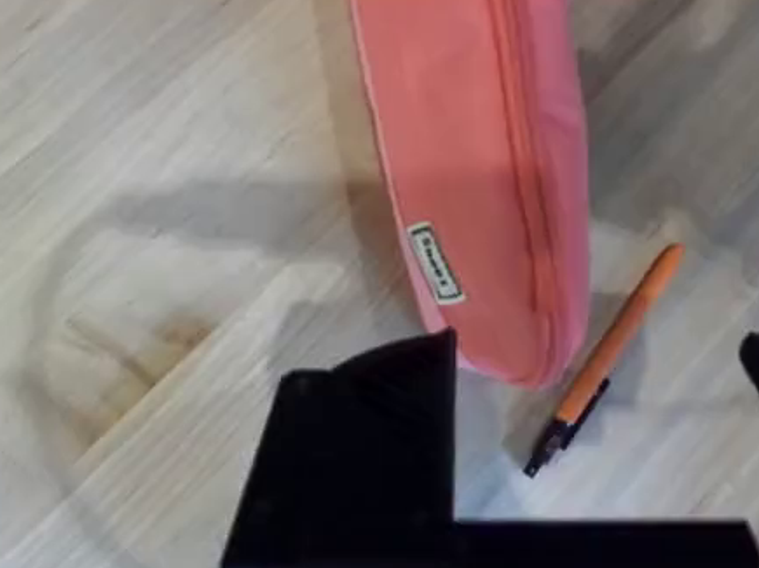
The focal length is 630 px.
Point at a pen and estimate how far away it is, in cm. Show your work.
Pixel: (606, 356)
Endpoints: (529, 474), (682, 244)
Size in the image = sqrt((682 - 529)^2 + (474 - 244)^2) = 276 px
Real size ≈ 14.6 cm
Depth = focal length * real size / size in the image = 630 * 14.6 / 276 = 33.3 cm
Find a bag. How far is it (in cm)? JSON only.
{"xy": [471, 169], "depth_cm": 24.2}
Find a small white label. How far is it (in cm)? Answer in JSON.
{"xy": [435, 263], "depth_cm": 27.0}
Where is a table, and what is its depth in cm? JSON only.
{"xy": [112, 135], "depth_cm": 27.7}
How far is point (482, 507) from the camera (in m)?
0.321
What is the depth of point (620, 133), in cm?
33.6
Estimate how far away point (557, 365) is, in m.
0.258
